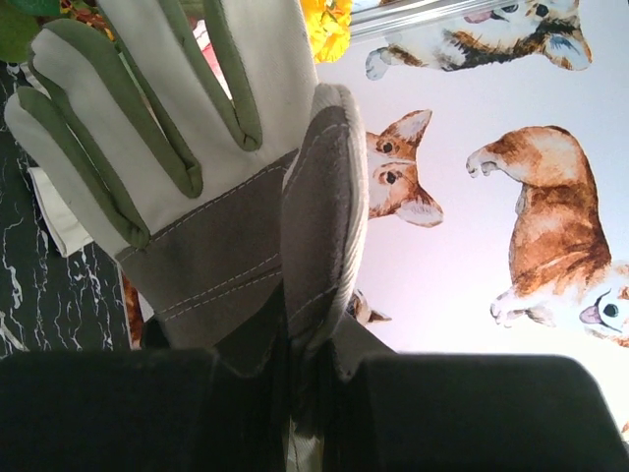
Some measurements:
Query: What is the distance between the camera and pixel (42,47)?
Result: 0.146 meters
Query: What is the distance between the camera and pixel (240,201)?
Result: 0.163 meters
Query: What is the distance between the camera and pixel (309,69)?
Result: 0.140 meters
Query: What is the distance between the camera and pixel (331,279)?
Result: 0.092 meters
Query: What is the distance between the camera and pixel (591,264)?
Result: 0.620 meters
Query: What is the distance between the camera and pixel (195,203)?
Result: 0.168 meters
